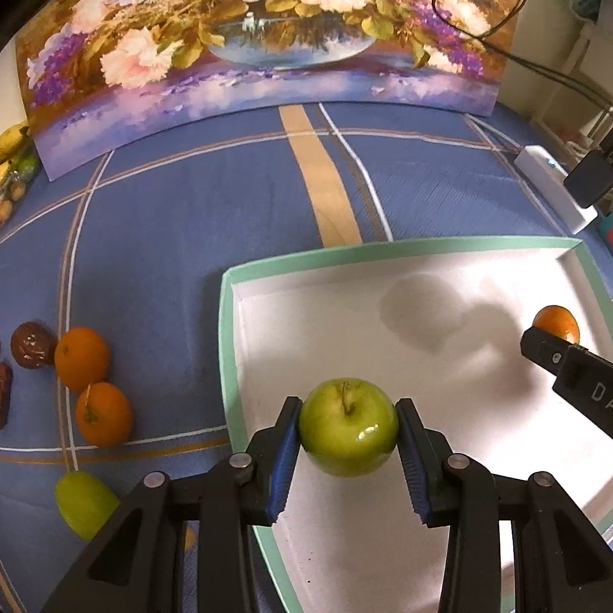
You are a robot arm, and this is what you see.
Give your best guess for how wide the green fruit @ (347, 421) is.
approx. 1.4 inches
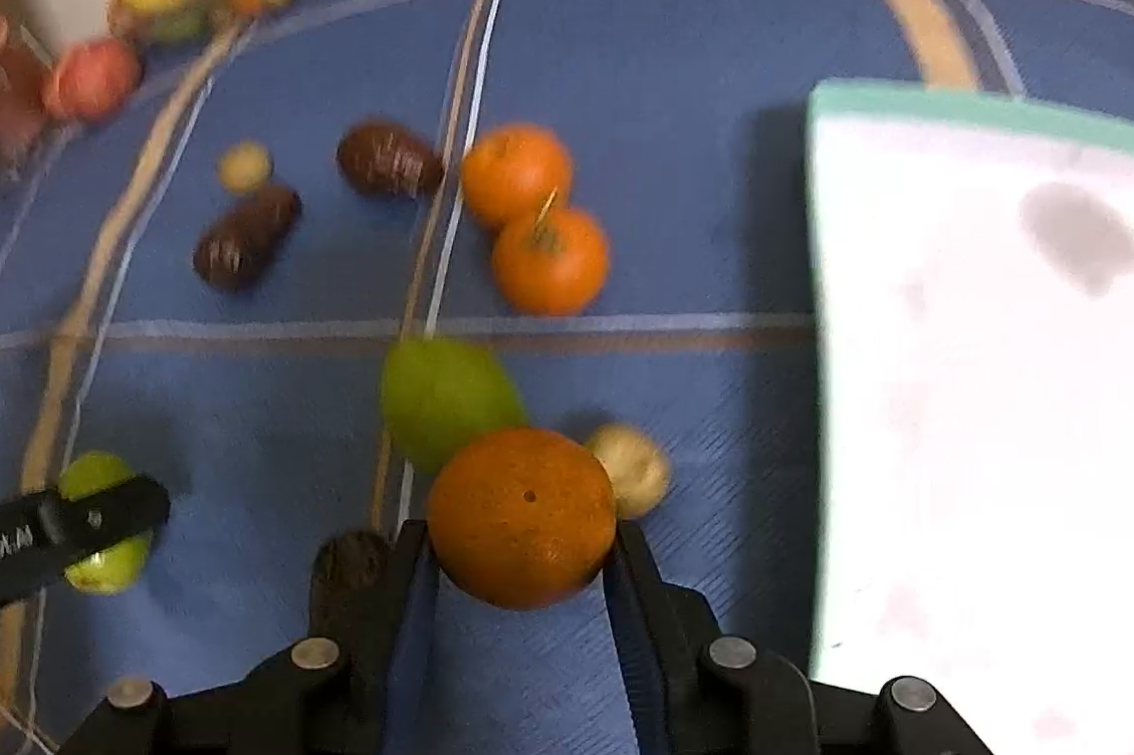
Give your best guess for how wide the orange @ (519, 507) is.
approx. 1.4 inches
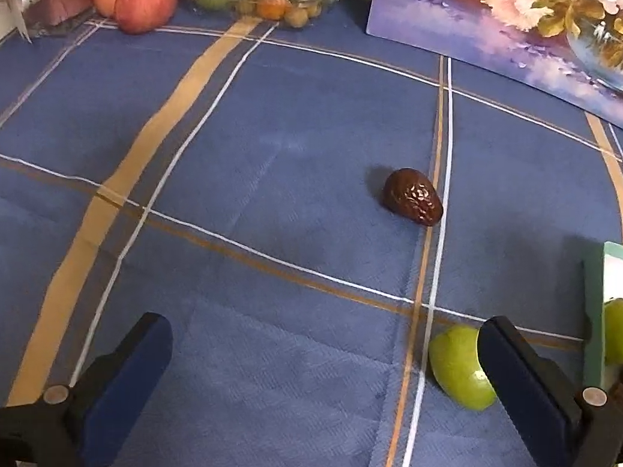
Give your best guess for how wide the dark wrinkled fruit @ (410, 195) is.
approx. 1.2 inches
